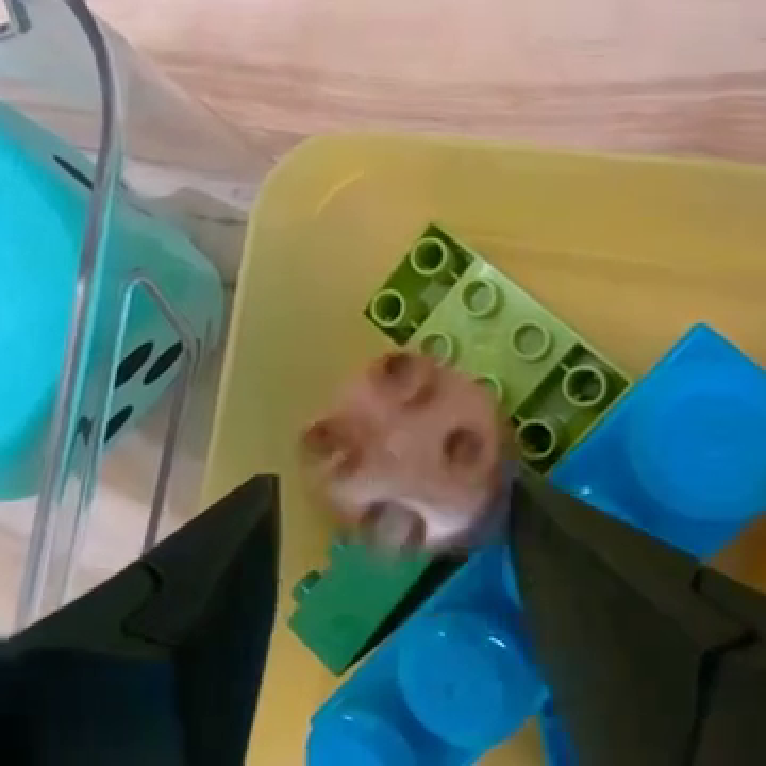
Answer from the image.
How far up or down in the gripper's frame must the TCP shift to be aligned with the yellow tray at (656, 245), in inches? Go 1.2 inches up.
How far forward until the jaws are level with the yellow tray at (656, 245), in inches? 2.5 inches along the approach axis.
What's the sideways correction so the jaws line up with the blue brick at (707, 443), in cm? 5.1 centimetres right, more or less.
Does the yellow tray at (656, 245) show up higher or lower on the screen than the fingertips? In the camera image, the yellow tray at (656, 245) appears higher than the fingertips.
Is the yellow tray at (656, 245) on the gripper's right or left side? I'd say right.
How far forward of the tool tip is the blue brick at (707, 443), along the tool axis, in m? 0.007 metres from the fingertips.
